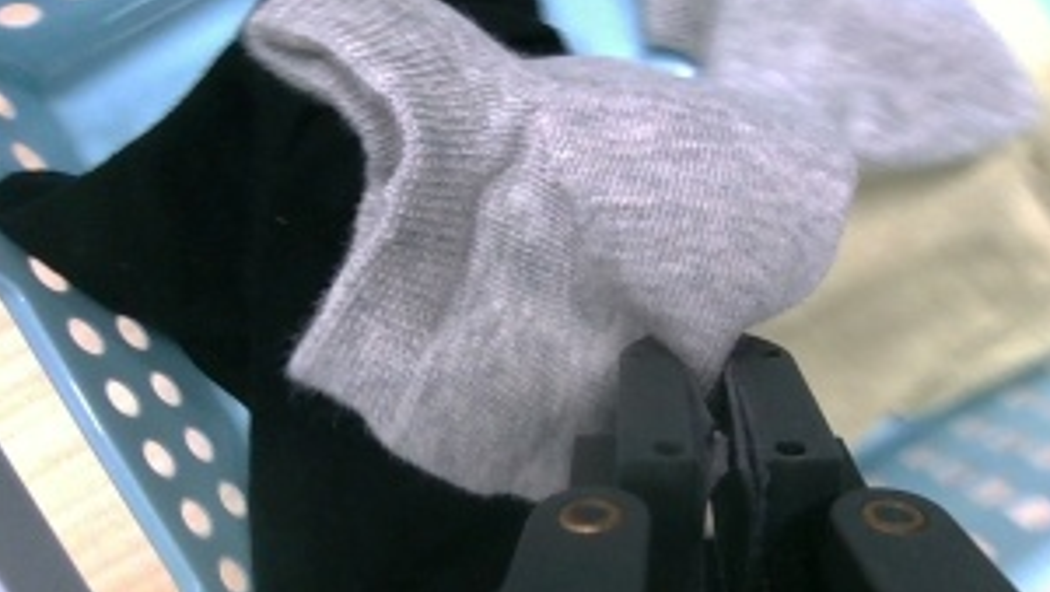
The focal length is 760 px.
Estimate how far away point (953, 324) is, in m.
0.194
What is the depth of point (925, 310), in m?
0.196
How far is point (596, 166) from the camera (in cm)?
10.8
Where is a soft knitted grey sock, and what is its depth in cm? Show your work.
Pixel: (831, 22)
Endpoints: (670, 47), (1006, 47)
Span in the image = 1006 - 670 = 336 px
Real span ~ 8.3 cm
Depth = focal length * real span / span in the image = 760 * 8.3 / 336 = 18.8 cm
